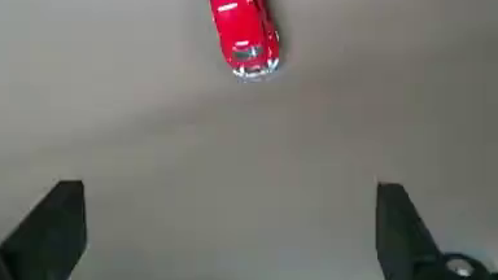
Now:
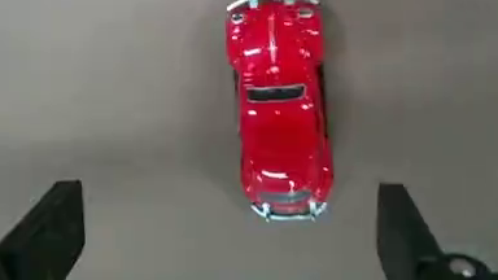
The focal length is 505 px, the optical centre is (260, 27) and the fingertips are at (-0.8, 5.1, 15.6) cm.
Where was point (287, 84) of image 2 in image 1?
out of view
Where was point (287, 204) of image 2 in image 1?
[252, 59]
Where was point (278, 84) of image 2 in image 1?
out of view
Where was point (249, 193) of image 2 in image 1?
[230, 62]
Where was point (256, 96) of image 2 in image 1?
out of view
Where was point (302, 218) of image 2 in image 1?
[264, 73]
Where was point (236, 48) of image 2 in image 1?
out of view
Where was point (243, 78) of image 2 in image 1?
out of view
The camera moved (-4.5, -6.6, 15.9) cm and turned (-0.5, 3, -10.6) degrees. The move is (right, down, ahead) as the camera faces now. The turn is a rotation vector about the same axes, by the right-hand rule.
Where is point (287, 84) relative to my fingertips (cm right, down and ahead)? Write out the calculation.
Same point in image 1: out of view, so can't triangulate
Estimated depth: about 22.9 cm
Right of the camera = (x - centre x) * depth / focal length = (287 - 260) * 22.9 / 505 = 1.2 cm
Down from the camera = (y - centre y) * depth / focal length = (84 - 27) * 22.9 / 505 = 2.6 cm
From the fingertips = (right, down, depth) - fingertips = (1.2, 2.6, 22.9) - (-0.8, 5.1, 15.6) = (2.0, -2.5, 7.3) cm
Would closing now pinch that exact spot? no
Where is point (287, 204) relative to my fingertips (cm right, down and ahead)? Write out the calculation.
Same point in image 1: (252, 59)
Lens distortion: small
Without the rotation = (252, 59) rotated by (0.5, -3, 10.6) degrees = (220, 50)
Shift in y = 50 - 204 = -154 px
Pixels from centre = 50 - 27 = 23 px
Depth = (focal length * move down - pixels from centre * move ahead) / shift = (505 * (-6.6) - 23 * 15.9) / (-154) = (-3333 - 365.7) / (-154) = -3698.7 / (-154) = 24.0 cm
Right of the camera = (x - centre x) * depth / focal length = (287 - 260) * 24.0 / 505 = 1.3 cm
Down from the camera = (y - centre y) * depth / focal length = (204 - 27) * 24.0 / 505 = 8.4 cm
From the fingertips = (right, down, depth) - fingertips = (1.3, 8.4, 24.0) - (-0.8, 5.1, 15.6) = (2.1, 3.3, 8.4) cm
Would closing now pinch that exact spot? no
